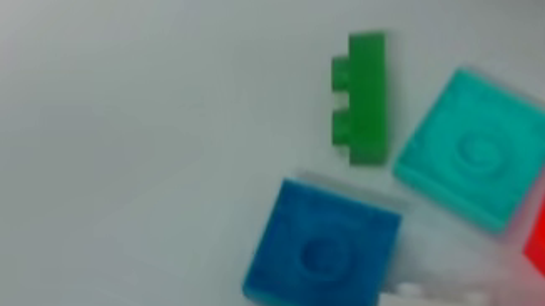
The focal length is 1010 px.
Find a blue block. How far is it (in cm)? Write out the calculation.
Pixel: (321, 255)
Opposite edges: (261, 235), (384, 279)
Apparent size = √((384 − 261)² + (279 − 235)²) = 131 px
Real size ≈ 3.2 cm
Depth = focal length × real size ÷ apparent size = 1010 × 3.2 ÷ 131 = 24.7 cm
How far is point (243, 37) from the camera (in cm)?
28.6
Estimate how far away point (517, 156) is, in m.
0.25
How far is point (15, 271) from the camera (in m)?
0.27
